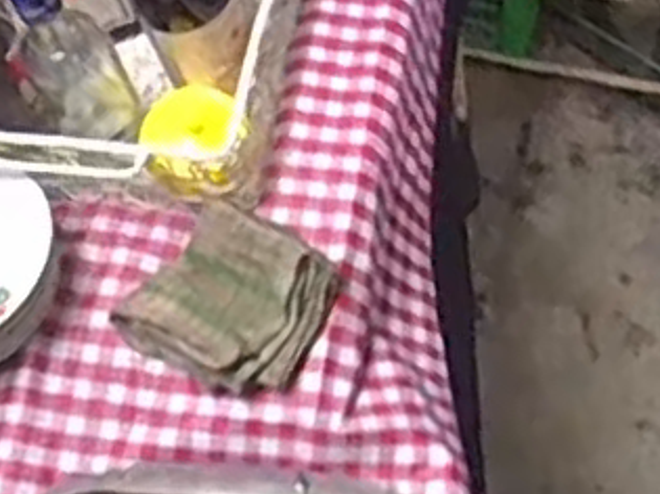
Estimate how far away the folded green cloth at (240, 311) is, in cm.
82.3
